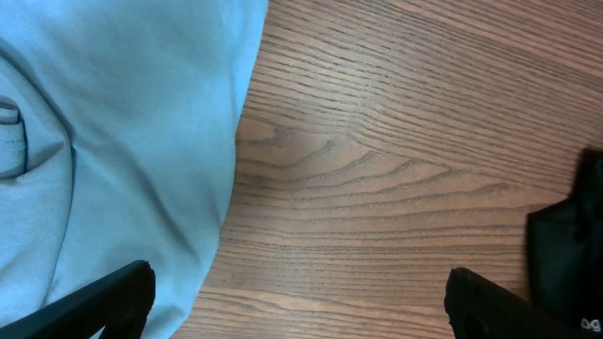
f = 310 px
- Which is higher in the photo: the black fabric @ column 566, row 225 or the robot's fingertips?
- the black fabric @ column 566, row 225
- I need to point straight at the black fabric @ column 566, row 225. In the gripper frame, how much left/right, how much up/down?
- 0.210 metres right, 0.073 metres down
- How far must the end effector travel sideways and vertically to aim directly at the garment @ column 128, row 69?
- 0.091 metres left, 0.050 metres up
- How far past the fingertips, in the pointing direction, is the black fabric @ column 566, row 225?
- 0.127 metres
